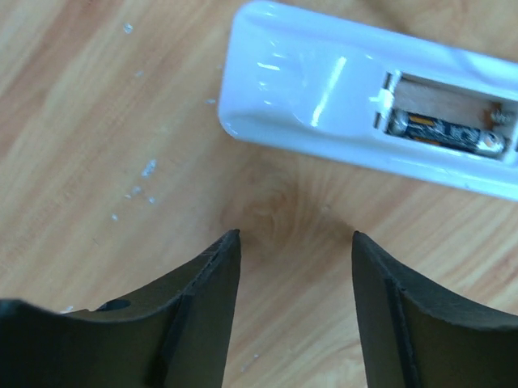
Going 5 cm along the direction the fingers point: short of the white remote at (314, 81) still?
No.
